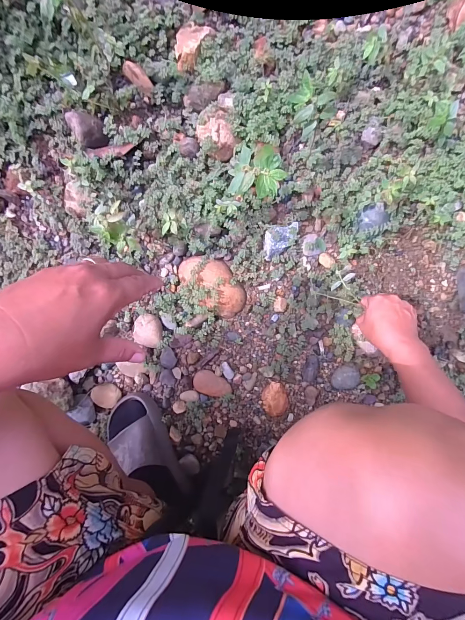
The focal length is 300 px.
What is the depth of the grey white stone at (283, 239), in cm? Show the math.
Opposite edges: (270, 226), (270, 260)
Physical size ≈ 6.0 cm
Apparent size = 260 − 226 = 34 px
Depth = focal length × physical size ÷ apparent size = 300 × 6.0 ÷ 34 = 52.9 cm
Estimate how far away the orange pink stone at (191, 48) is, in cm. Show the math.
Opposite edges: (205, 25), (178, 70)
Physical size ≈ 8.8 cm
Apparent size = √((205 − 178)² + (70 − 25)²) = 52 px
Depth = focal length × physical size ÷ apparent size = 300 × 8.8 ÷ 52 = 50.8 cm
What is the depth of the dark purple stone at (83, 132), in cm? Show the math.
Opposite edges: (75, 109), (95, 149)
Physical size ≈ 7.4 cm
Apparent size = √((95 − 75)² + (149 − 109)²) = 45 px
Depth = focal length × physical size ÷ apparent size = 300 × 7.4 ÷ 45 = 49.3 cm
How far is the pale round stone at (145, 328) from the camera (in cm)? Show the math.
Opposite edges: (147, 313), (148, 348)
Physical size ≈ 6.4 cm
Apparent size = √((148 − 147)² + (348 − 313)²) = 35 px
Depth = focal length × physical size ÷ apparent size = 300 × 6.4 ÷ 35 = 54.9 cm
